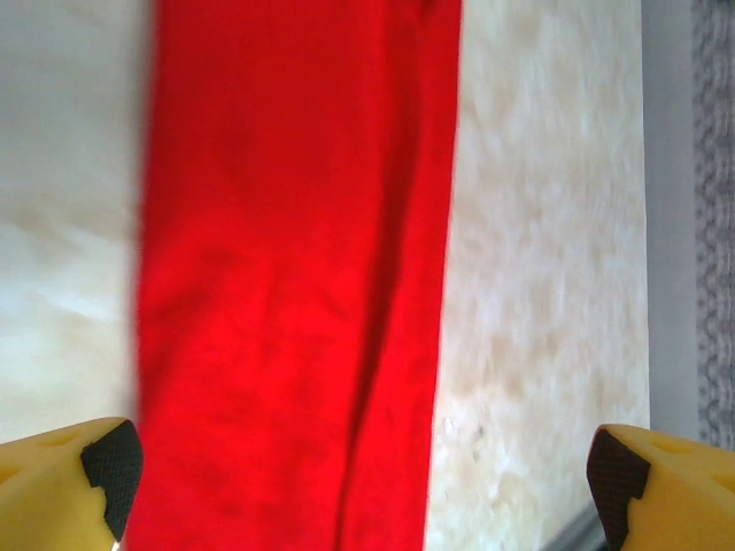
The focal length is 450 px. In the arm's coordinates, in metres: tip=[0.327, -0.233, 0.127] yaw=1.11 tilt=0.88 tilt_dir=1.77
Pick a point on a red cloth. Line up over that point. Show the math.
Red cloth: at (302, 134)
Going straight down, the gripper lands at: (166, 375)
Gap right in the image ≈ 0.056 m
Gap up in the image ≈ 0.105 m
Image right, in the arm's axes = (cos(yaw), sin(yaw)) = (cos(1.11), sin(1.11)) = (0.445, 0.896)
Image up, in the arm's axes = (-sin(yaw), cos(yaw)) = (-0.896, 0.445)
Move = gap right × image right + gap up × image up = 0.056 × (0.445, 0.896) + 0.105 × (-0.896, 0.445) = (-0.069, 0.097) m
New position = tip + move = (0.327, -0.233) + (-0.069, 0.097) = (0.258, -0.136) m
Distance to move = √((-0.069)² + 0.097²) = 0.119 m
Lined up to begin with (within 0.02 m)? 0.119 ≥ 0.02, so no
